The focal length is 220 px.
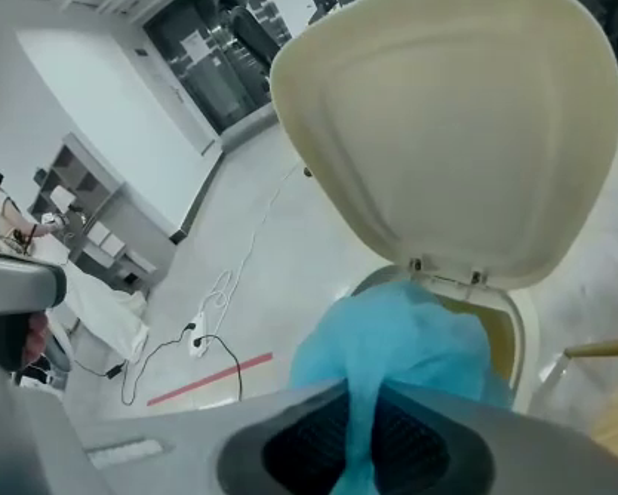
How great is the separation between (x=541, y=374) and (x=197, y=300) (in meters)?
1.502

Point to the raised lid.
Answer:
(451,119)

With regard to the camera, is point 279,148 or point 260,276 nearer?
point 260,276

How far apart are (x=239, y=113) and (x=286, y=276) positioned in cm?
387.9

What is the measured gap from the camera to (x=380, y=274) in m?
0.249

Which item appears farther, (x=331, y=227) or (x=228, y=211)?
(x=228, y=211)

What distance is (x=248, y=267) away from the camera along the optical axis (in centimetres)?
116.8

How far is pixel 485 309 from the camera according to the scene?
17.0cm

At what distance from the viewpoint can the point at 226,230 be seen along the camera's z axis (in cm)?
161.6

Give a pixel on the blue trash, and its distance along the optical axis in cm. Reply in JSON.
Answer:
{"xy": [399, 349], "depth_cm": 9.3}

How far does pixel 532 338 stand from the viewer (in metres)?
0.123

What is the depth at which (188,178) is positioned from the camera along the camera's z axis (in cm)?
250.9

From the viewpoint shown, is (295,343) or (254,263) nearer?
(295,343)

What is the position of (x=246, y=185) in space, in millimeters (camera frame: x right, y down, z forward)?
(-564, -550, 2028)

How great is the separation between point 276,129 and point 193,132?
1.220m

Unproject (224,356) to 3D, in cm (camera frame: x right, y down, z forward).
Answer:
(-36.5, 43.9, 87.0)

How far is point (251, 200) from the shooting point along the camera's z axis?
5.692ft

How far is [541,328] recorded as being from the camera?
347 mm

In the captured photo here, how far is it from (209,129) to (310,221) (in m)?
3.518
